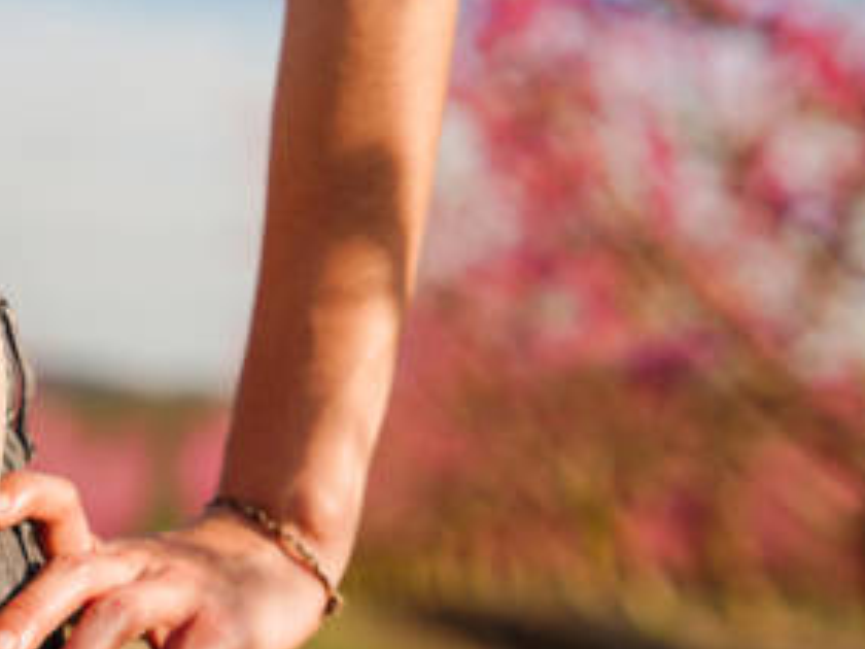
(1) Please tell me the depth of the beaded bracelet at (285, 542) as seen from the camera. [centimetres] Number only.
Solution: 89.5
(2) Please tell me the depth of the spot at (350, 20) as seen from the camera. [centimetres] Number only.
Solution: 91.7
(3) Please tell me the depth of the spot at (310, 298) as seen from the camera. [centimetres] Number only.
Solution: 91.6
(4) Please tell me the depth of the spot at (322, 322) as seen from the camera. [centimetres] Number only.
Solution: 91.2
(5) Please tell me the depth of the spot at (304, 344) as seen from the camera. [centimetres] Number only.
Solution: 91.3
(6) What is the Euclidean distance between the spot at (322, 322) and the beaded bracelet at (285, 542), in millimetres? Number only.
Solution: 77
